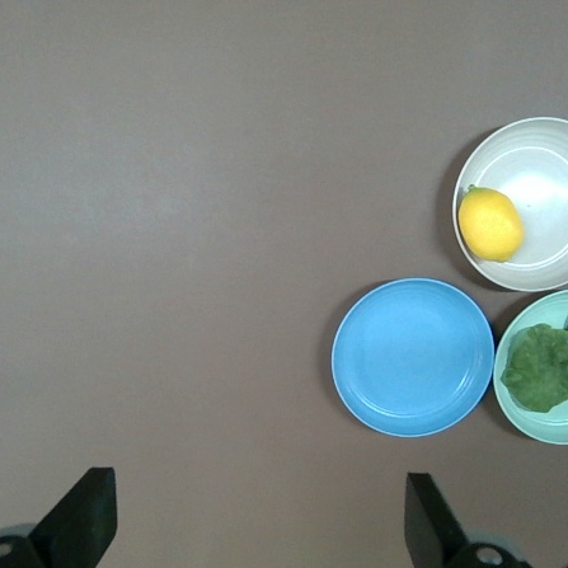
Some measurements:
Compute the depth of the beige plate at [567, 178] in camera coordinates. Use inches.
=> 22.7
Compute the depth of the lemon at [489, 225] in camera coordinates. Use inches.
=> 20.9
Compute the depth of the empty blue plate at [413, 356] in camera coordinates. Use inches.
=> 23.9
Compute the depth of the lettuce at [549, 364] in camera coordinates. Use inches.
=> 23.6
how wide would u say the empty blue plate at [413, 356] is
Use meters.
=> 0.194
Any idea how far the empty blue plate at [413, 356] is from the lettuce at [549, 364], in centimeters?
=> 16.6
